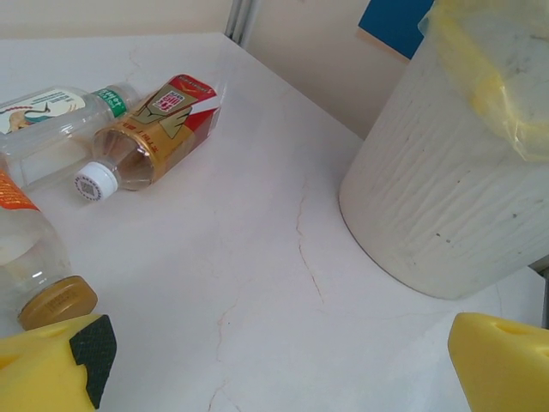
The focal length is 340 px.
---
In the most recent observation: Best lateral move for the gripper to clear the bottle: right.
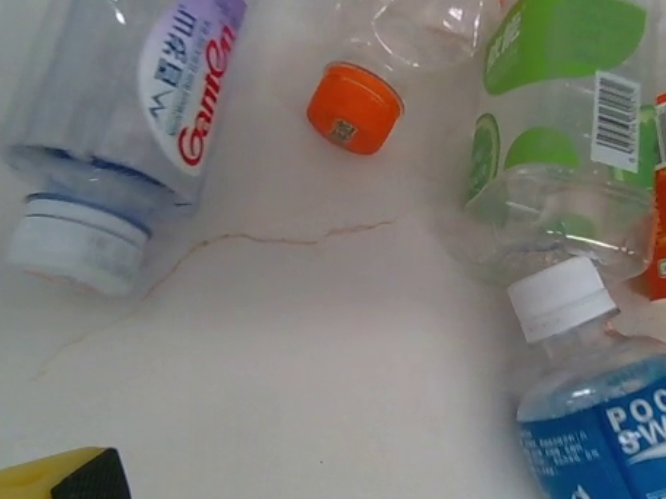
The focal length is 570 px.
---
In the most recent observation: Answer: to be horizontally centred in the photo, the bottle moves left.
